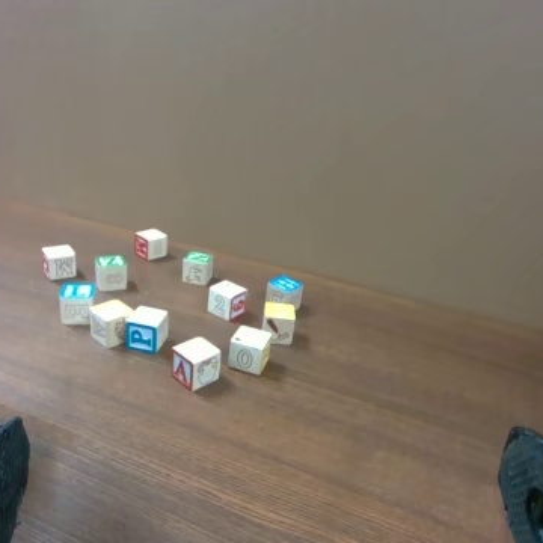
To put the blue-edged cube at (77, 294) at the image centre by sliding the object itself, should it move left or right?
Right.
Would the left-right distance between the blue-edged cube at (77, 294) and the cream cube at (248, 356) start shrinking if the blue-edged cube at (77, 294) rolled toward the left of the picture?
No.
